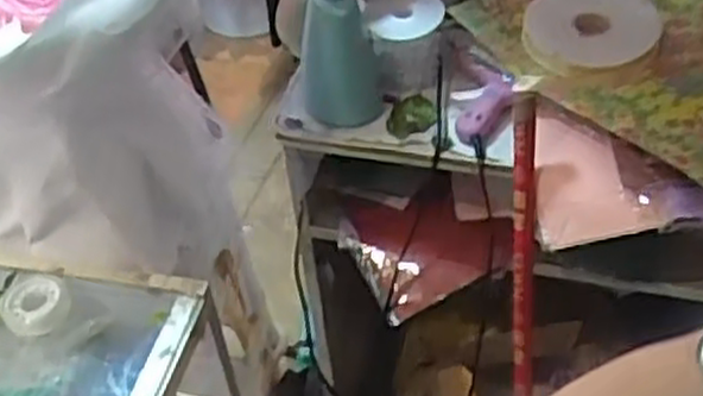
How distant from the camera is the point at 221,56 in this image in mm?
2714

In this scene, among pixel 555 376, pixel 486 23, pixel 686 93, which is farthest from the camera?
pixel 555 376

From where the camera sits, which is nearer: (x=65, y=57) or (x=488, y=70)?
(x=65, y=57)

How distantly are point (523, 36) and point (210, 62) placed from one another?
181.7 centimetres

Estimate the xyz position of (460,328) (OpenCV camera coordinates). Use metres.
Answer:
(0.169, 0.204, 1.416)

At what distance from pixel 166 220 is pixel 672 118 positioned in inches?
22.79

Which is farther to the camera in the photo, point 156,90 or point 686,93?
point 156,90

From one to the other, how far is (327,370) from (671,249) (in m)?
0.566

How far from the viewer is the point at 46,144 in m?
0.963

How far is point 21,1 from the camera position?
78.3 centimetres

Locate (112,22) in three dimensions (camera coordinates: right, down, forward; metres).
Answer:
(-0.202, -0.148, 0.776)

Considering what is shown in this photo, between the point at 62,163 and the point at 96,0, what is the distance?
10.98 inches

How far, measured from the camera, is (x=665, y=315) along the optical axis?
115.9 centimetres

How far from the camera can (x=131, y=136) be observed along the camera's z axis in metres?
1.113

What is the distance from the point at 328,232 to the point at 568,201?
1.119 feet

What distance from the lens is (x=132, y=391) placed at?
724 millimetres

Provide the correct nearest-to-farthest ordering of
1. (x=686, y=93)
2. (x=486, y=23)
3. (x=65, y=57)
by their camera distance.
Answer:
(x=65, y=57)
(x=686, y=93)
(x=486, y=23)

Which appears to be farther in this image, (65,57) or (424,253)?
(424,253)

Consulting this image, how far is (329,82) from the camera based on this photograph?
1.010m

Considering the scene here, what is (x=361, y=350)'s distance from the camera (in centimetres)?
137.8

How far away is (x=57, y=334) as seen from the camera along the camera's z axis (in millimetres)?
798

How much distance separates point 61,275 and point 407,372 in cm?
71.0

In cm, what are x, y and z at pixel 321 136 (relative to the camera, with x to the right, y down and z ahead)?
(-3.3, -6.8, 100.7)
